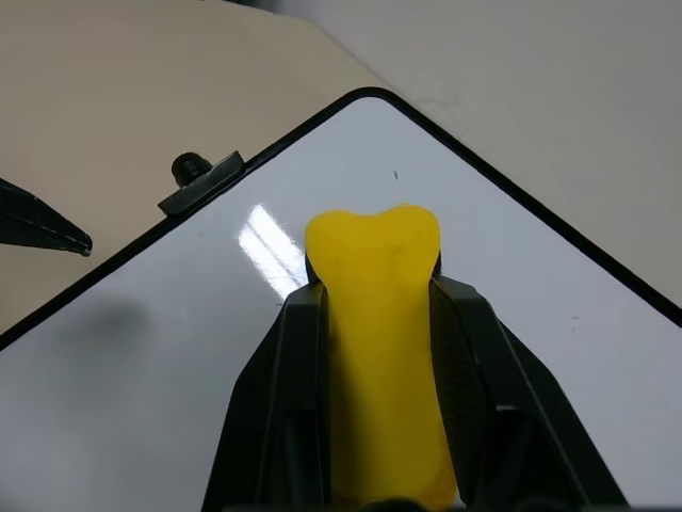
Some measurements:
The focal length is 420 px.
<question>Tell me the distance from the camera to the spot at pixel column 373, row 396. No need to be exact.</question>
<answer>4 inches</answer>
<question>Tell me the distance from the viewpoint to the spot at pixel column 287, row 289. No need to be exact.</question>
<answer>5 inches</answer>
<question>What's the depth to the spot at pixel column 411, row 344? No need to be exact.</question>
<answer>4 inches</answer>
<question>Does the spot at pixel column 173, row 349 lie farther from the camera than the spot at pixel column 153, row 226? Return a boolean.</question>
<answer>false</answer>
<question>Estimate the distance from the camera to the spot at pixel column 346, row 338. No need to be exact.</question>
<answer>4 inches</answer>
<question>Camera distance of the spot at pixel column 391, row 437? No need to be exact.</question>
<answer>3 inches</answer>
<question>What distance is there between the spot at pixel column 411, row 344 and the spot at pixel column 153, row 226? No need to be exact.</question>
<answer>4 inches</answer>
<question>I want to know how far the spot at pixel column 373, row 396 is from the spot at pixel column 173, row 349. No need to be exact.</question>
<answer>2 inches</answer>
